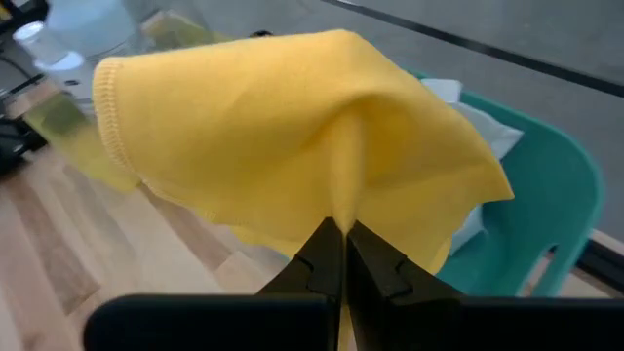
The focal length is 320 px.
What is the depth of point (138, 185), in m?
0.410
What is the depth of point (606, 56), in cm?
158.2
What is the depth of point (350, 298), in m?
0.090
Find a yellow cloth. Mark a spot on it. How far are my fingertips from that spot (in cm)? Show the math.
Where the fingertips would meet: pixel (343, 231), depth ≈ 10.9 cm
Yellow cloth: pixel (278, 131), depth ≈ 10.5 cm
Ahead = object depth - fingertip depth = 10.5 - 10.9 = -0.4 cm
Right of the fingertips ≈ -2.2 cm
Down from the fingertips ≈ -3.4 cm
Distance = √(ahead² + right² + down²) = √((-0.4)² + (-2.2)² + (-3.4)²) = 4.1 cm
